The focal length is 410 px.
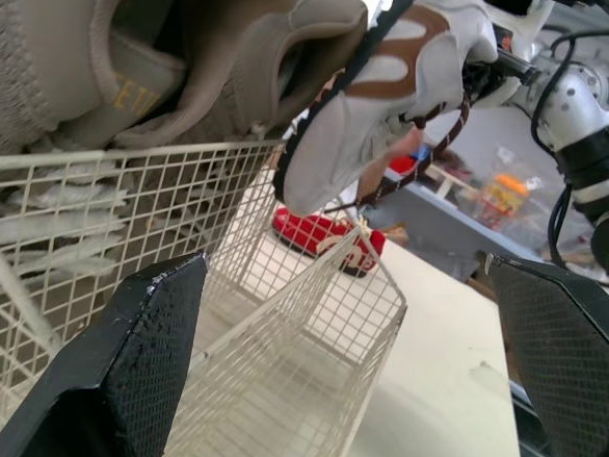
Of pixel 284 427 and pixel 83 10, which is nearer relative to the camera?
pixel 83 10

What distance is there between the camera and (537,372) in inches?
3.08

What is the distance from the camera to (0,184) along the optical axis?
0.122 meters

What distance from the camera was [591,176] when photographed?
1.108ft

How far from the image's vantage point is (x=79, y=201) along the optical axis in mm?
158

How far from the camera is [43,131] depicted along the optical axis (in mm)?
132

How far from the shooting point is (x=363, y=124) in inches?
9.63

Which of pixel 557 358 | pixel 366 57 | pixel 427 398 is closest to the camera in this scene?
pixel 557 358

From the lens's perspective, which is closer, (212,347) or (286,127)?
(212,347)

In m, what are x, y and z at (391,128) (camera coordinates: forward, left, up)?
(0.254, -0.054, 0.062)

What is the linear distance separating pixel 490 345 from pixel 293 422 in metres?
0.398

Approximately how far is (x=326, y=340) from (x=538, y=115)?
0.288m

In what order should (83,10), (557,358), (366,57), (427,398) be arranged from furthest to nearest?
(427,398) > (366,57) > (83,10) > (557,358)

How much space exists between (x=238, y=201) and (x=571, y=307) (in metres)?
0.235

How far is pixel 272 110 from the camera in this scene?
24.0 centimetres

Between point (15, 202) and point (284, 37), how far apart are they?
152 mm

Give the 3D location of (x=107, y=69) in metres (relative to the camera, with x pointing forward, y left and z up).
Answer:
(0.122, 0.058, 0.047)

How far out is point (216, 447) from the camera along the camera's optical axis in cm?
27.5

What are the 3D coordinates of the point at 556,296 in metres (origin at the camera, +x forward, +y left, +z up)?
(0.073, -0.046, -0.012)

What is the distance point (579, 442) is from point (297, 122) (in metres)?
0.234

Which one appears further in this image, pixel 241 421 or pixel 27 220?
pixel 241 421

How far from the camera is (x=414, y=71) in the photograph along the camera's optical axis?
23.2cm

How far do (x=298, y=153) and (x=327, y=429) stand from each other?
0.225 m
